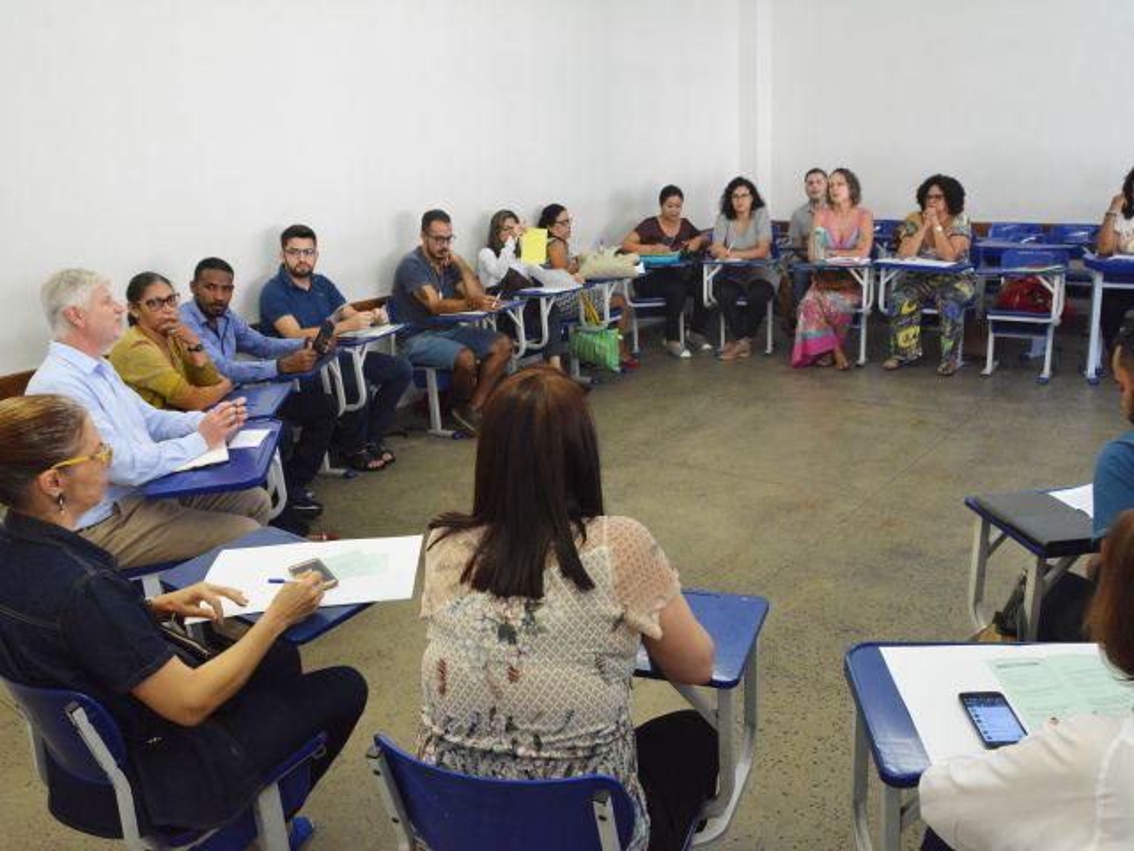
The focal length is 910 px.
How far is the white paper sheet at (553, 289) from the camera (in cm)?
568.0
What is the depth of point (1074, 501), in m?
2.246
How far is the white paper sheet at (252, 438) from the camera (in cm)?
284.4
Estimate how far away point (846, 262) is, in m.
5.930
